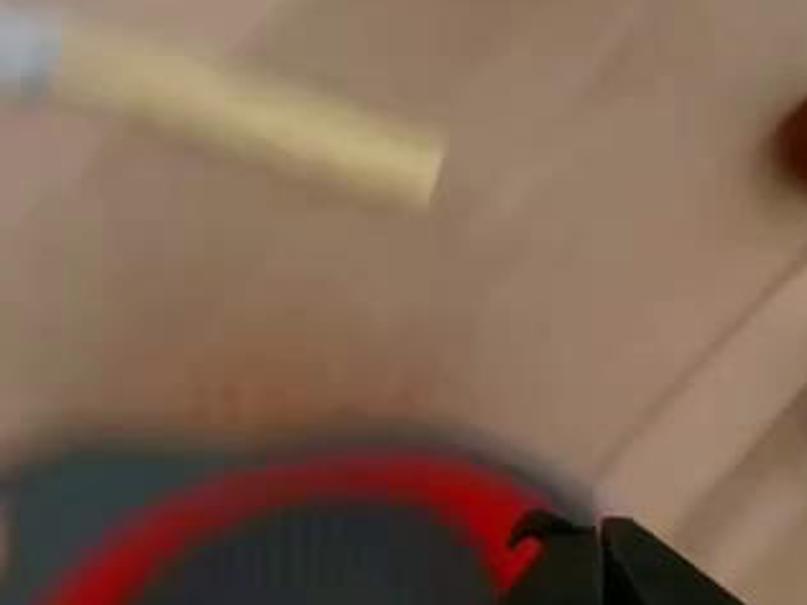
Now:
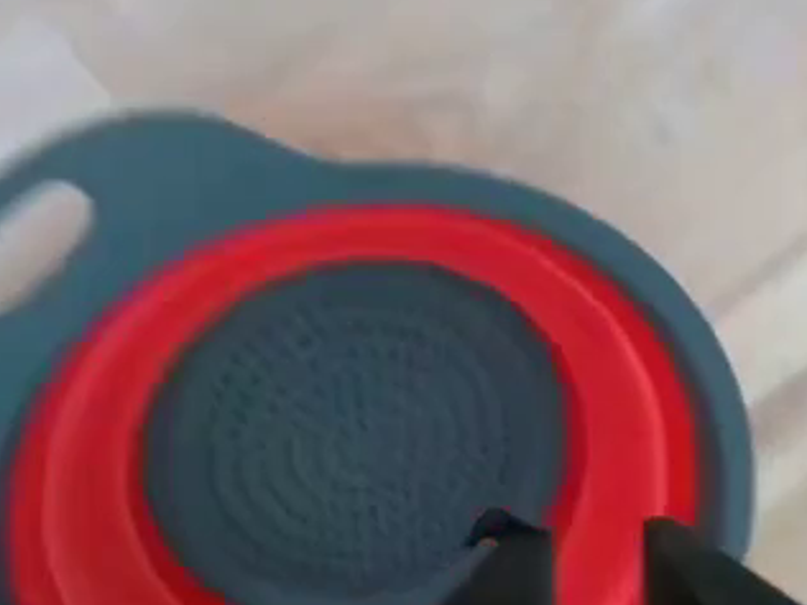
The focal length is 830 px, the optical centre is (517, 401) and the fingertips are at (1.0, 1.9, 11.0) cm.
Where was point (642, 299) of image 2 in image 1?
[532, 479]
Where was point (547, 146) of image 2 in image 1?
[433, 342]
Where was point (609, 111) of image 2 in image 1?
[482, 298]
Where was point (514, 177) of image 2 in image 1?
[405, 382]
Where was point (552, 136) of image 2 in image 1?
[436, 333]
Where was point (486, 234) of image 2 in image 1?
[380, 461]
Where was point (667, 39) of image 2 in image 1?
[519, 229]
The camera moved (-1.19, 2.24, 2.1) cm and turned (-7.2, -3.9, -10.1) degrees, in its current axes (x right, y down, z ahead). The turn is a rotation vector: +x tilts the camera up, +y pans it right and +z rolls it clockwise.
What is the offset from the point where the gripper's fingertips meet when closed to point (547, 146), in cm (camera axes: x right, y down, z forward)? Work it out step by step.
In image 1: (433, 342)
Lens distortion: small
With the camera's turn undone = (433, 342) rotated by (7.2, 3.9, 10.1) degrees = (510, 228)
Disparity in y = 228 - 146 = 82 px
Pixels from centre = 228 - 401 = -173 px
Depth = (focal length · move down - pixels from centre · move ahead) / disparity = (830 · 2.24 - (-173) · 2.1) / 82 = (1859.2 - (-363.3)) / 82 = 2222.5 / 82 = 27.1 cm
Right of the camera = (x - centre x) · depth / focal length = (547 - 517) · 27.1 / 830 = 1.0 cm
Down from the camera = (y - centre y) · depth / focal length = (146 - 401) · 27.1 / 830 = -8.3 cm
Offset = (right, down, depth) - fingertips = (1.0, -8.3, 27.1) - (1.0, 1.9, 11.0) = (0.0, -10.2, 16.1) cm
Would the fingertips close on that exact spot? no
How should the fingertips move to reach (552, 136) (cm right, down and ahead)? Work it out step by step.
In image 1: (436, 333)
Lens distortion: small
With the camera's turn undone = (436, 333) rotated by (7.2, 3.9, 10.1) degrees = (514, 219)
Disparity in y = 219 - 136 = 83 px
Pixels from centre = 219 - 401 = -182 px
Depth = (focal length · move down - pixels from centre · move ahead) / disparity = (830 · 2.24 - (-182) · 2.1) / 83 = (1859.2 - (-382.2)) / 83 = 2241.4 / 83 = 27.0 cm
Right of the camera = (x - centre x) · depth / focal length = (552 - 517) · 27.0 / 830 = 1.1 cm
Down from the camera = (y - centre y) · depth / focal length = (136 - 401) · 27.0 / 830 = -8.6 cm
Offset = (right, down, depth) - fingertips = (1.1, -8.6, 27.0) - (1.0, 1.9, 11.0) = (0.1, -10.5, 16.0) cm
Would the fingertips close on that exact spot? no
